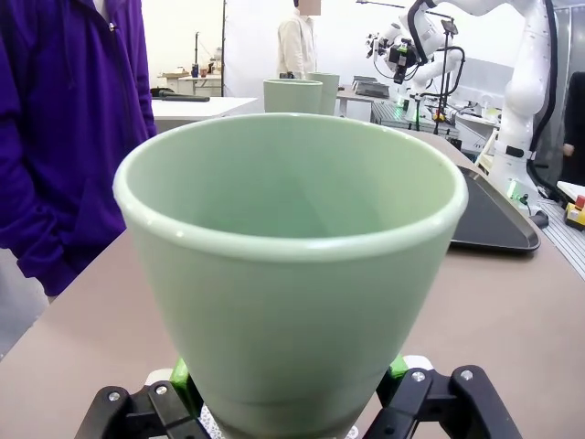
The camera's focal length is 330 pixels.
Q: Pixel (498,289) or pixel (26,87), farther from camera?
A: pixel (26,87)
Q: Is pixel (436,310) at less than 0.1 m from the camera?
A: nope
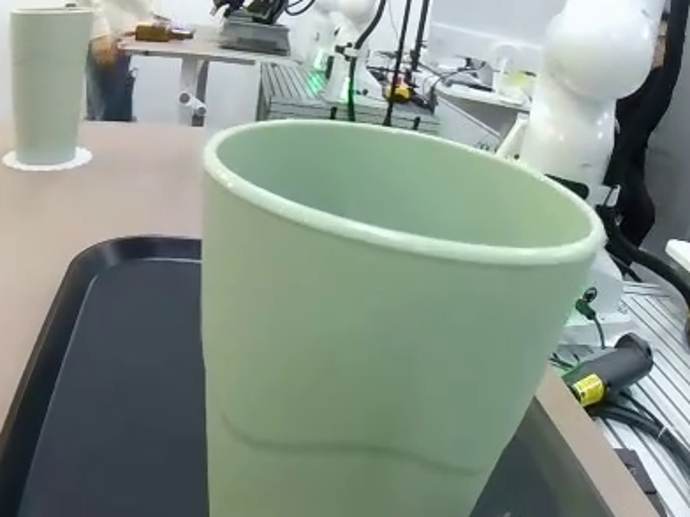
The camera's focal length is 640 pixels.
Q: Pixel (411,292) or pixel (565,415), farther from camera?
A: pixel (565,415)
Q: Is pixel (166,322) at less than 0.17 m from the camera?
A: nope
